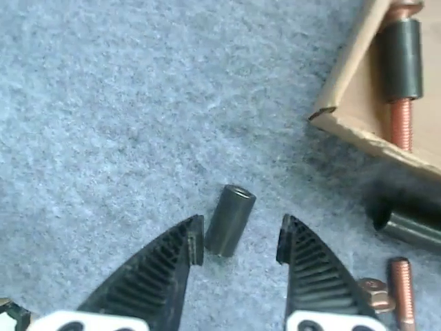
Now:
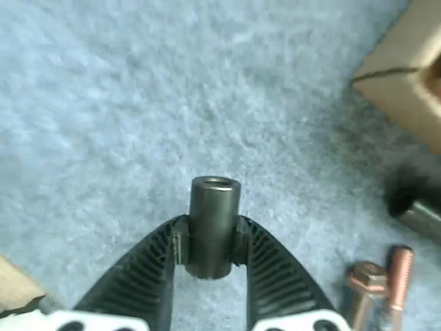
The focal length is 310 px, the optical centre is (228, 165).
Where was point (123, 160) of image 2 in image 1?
[136, 218]
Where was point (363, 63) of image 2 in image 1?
[314, 104]
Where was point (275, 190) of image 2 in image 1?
[267, 223]
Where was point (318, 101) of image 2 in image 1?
[286, 141]
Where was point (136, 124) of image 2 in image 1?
[142, 186]
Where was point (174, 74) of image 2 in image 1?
[166, 141]
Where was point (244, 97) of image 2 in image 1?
[225, 148]
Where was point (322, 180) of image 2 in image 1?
[306, 207]
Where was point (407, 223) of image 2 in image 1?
[393, 234]
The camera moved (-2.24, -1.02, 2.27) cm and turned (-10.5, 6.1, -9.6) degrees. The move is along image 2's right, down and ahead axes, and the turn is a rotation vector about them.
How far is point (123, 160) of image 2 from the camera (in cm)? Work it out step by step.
Match in image 1: (136, 218)
Lens distortion: small
With the camera's turn undone = (136, 218) rotated by (10.5, -6.1, 9.6) degrees = (97, 143)
Shift in x = 97 - 123 = -26 px
Pixels from centre = 97 - 228 = -131 px
Depth = (focal length * move right - pixels from centre * move ahead) / shift = (310 * (-2.24) - (-131) * 2.27) / (-26) = (-694.4 - (-297.37)) / (-26) = -397.03 / (-26) = 15.3 cm
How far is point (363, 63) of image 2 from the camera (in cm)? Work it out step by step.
Match in image 1: (314, 104)
Lens distortion: small
With the camera's turn undone = (314, 104) rotated by (10.5, -6.1, 9.6) degrees = (297, 58)
Shift in x = 297 - 363 = -66 px
Pixels from centre = 297 - 228 = 69 px
Depth = (focal length * move right - pixels from centre * move ahead) / shift = (310 * (-2.24) - 69 * 2.27) / (-66) = (-694.4 - 156.63) / (-66) = -851.03 / (-66) = 12.9 cm
